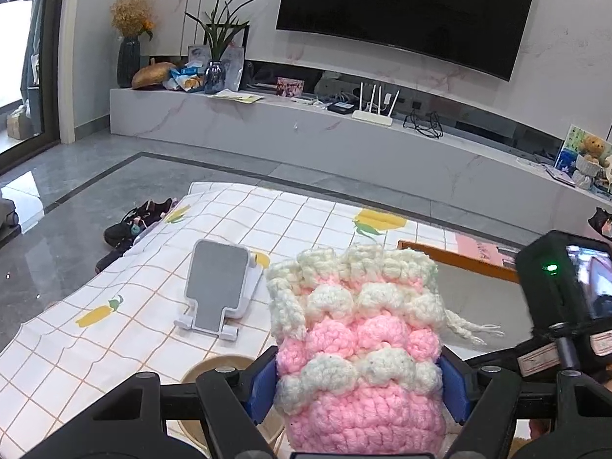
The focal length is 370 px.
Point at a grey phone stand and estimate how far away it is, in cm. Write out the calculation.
Position in the image: (218, 282)
Opposite edges: (209, 334), (232, 243)
Size in pixels = sqrt((232 - 209)^2 + (334 - 243)^2) = 94 px
Physical size ≈ 9.2 cm
Distance = focal length * physical size / size in pixels = 370 * 9.2 / 94 = 36.2 cm
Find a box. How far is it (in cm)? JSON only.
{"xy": [457, 260], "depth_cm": 34.4}
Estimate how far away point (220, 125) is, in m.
1.675
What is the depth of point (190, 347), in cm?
31.7
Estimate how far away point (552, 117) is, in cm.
160.1
